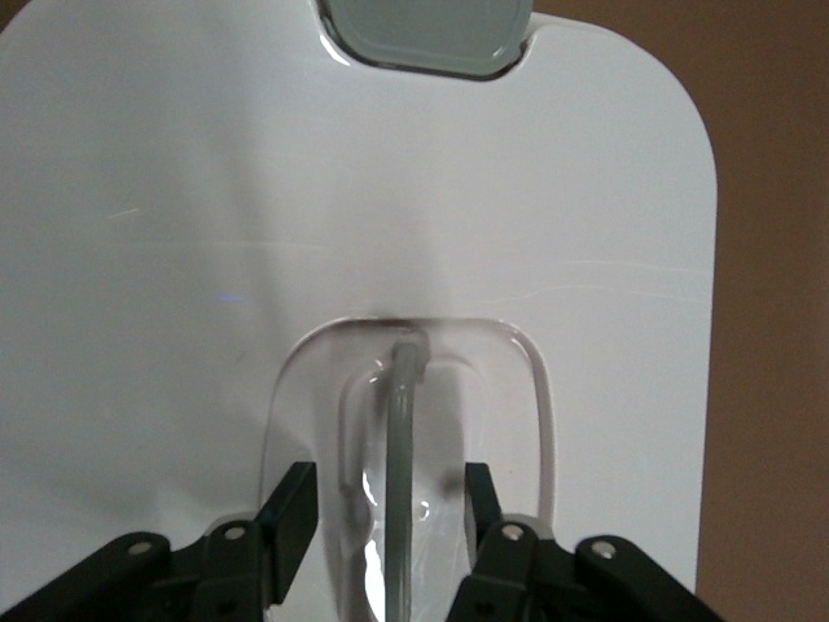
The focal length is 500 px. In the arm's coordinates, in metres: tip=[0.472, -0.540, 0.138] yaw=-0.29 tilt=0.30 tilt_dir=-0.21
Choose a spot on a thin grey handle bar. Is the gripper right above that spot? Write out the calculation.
Thin grey handle bar: pixel (402, 441)
Spot straight below the gripper: (386, 506)
Error right in the picture ≈ 0.002 m
Error up in the picture ≈ 0.024 m
Picture right, in the arm's axes = (cos(yaw), sin(yaw)) = (cos(-0.29), sin(-0.29)) = (0.958, -0.286)
Picture up, in the arm's axes = (-sin(yaw), cos(yaw)) = (0.286, 0.958)
Move = error right × picture right + error up × picture up = 0.002 × (0.958, -0.286) + 0.024 × (0.286, 0.958) = (0.009, 0.022) m
Target = tip + move = (0.472, -0.540) + (0.009, 0.022) = (0.481, -0.518) m
Length of the move = √(0.009² + 0.022²) = 0.024 m
Lined up (within 0.02 m)? 0.024 ≥ 0.02, so no
